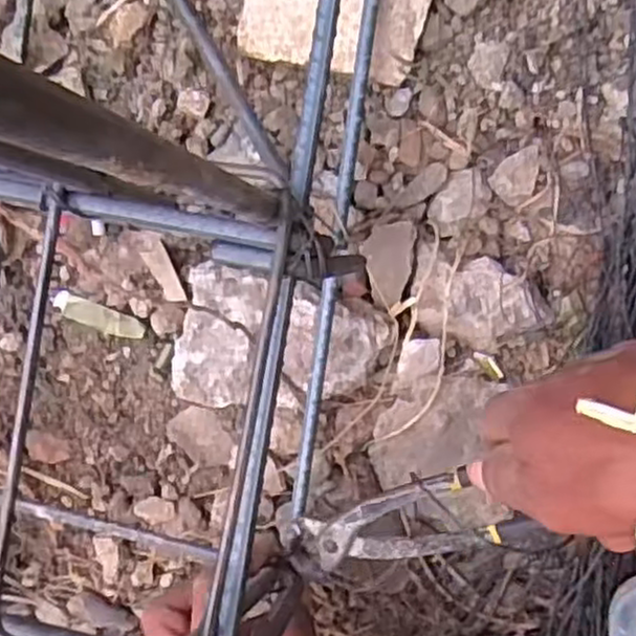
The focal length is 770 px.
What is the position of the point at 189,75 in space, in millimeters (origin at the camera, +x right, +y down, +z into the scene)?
(-78, -146, 469)

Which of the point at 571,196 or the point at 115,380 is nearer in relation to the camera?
the point at 571,196

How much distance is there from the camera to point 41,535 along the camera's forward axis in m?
0.513

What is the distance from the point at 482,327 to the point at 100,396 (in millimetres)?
248

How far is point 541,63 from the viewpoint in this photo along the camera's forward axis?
1.470ft

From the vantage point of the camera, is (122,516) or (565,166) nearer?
(565,166)

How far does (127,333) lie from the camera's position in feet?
1.593

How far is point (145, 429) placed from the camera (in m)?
0.501

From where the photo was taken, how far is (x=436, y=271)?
1.498 feet

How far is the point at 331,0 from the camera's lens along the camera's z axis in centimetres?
29.2

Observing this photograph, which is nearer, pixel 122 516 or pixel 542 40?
pixel 542 40

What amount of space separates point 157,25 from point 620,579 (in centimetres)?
44.6

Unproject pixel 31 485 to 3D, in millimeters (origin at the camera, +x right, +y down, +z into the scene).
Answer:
(-188, 110, 509)

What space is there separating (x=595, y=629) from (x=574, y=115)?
1.028 feet

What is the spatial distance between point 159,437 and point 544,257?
26.7 cm

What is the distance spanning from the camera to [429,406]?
46.2cm

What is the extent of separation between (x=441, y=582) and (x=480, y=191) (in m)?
0.246

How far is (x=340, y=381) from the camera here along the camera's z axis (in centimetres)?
46.1

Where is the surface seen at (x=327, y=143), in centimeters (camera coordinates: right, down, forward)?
(0.6, -10.6, 46.9)

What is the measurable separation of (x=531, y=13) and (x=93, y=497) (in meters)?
0.403

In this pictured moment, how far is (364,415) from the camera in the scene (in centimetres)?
47.8
